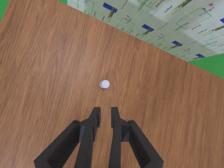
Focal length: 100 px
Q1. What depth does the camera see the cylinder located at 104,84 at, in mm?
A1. 256mm

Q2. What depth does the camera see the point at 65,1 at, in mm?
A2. 1126mm

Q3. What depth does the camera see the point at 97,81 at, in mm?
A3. 278mm

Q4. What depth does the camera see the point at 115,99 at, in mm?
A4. 294mm

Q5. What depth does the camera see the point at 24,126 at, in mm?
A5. 220mm

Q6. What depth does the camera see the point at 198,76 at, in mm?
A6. 422mm

